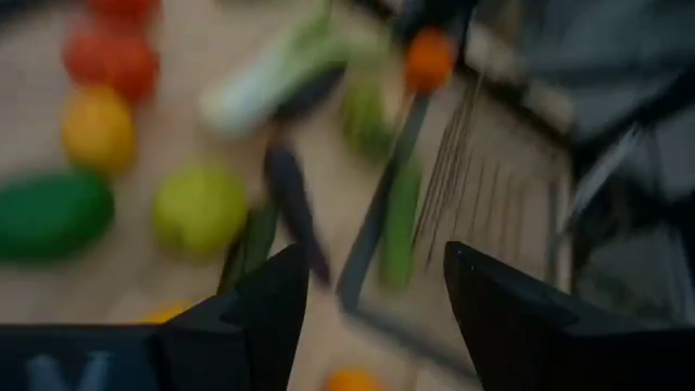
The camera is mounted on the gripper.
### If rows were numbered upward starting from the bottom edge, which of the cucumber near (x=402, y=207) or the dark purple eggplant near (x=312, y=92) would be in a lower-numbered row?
the cucumber

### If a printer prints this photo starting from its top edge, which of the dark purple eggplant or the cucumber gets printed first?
the dark purple eggplant

